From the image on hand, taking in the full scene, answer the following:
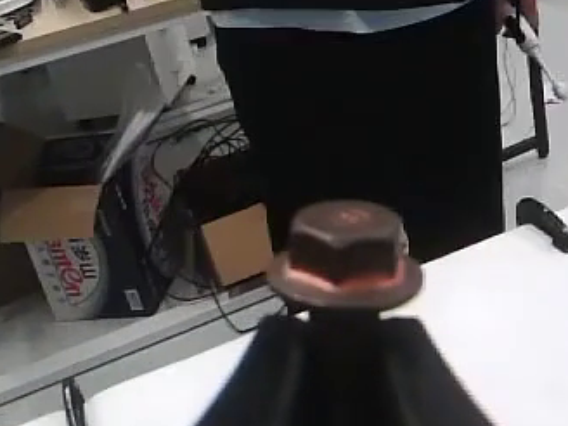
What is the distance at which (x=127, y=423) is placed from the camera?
0.626 metres

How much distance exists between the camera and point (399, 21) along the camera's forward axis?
92.6 centimetres

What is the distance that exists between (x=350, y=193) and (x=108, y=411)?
1.606 ft

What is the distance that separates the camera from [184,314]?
1928mm

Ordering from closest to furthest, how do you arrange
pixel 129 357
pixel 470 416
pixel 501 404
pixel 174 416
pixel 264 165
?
pixel 470 416, pixel 501 404, pixel 174 416, pixel 264 165, pixel 129 357

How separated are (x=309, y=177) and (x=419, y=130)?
0.148m

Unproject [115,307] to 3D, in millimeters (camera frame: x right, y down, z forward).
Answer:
(-378, 210, 1978)

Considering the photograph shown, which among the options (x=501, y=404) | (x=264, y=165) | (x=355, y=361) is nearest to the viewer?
(x=355, y=361)

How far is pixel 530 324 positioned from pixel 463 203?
52.2cm

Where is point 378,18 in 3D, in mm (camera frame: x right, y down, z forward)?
(103, -213, 913)

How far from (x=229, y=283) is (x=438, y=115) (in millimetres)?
1027

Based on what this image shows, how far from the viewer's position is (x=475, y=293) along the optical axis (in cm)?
65.9

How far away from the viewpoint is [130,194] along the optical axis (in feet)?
6.375

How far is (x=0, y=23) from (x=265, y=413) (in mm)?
1750

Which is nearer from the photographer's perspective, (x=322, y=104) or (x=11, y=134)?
(x=322, y=104)

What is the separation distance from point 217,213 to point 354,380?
1.902 m

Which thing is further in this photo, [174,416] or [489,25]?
[489,25]

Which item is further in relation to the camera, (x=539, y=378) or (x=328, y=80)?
(x=328, y=80)

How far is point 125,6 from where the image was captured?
5.504ft

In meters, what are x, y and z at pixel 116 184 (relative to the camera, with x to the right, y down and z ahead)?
(-0.366, -0.065, 1.905)

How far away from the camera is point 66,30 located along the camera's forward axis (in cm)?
161.3

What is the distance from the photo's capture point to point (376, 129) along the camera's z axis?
1.004 m

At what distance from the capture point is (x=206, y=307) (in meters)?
1.933
